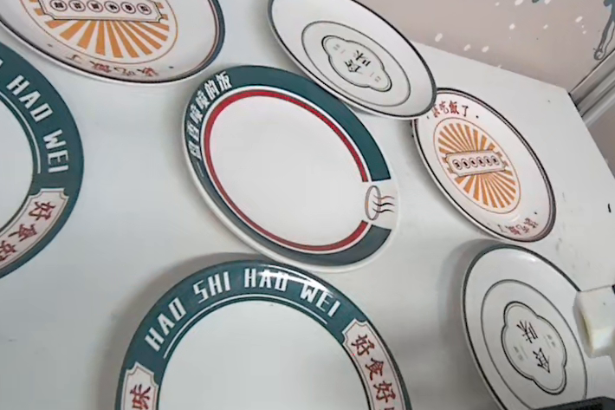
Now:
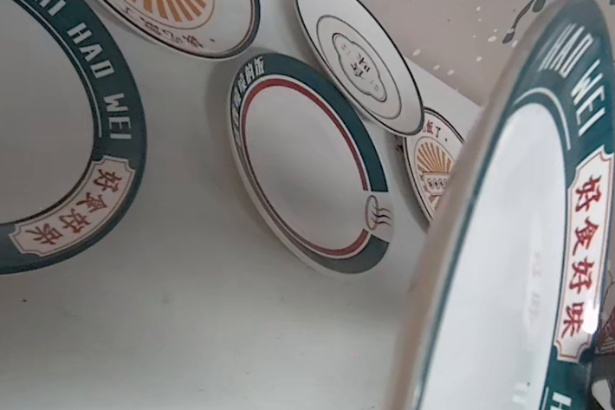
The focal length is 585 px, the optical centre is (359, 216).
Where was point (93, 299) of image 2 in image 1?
[30, 322]
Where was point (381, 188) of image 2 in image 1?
[383, 177]
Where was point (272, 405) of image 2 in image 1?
[243, 409]
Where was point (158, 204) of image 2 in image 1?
[100, 224]
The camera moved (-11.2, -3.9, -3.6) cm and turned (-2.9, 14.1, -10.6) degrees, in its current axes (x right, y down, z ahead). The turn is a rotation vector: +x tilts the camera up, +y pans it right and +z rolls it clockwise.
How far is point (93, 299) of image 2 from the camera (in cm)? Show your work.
Match in image 1: (30, 322)
Lens distortion: small, but non-square pixels can throw off triangulation
Depth by eye ≈ 28.7 cm
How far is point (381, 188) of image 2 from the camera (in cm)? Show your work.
Match in image 1: (383, 177)
Lens distortion: small
Corrected for the turn = (383, 177) rotated by (2.9, -14.1, 10.6) degrees = (248, 138)
Shift in x = 248 - 381 = -133 px
Pixels from centre = 248 - 359 = -111 px
Depth = (focal length * move right - pixels from centre * move ahead) / shift = (585 * (-11.2) - (-111) * (-3.6)) / (-133) = (-6552 - 399.6) / (-133) = -6951.6 / (-133) = 52.3 cm
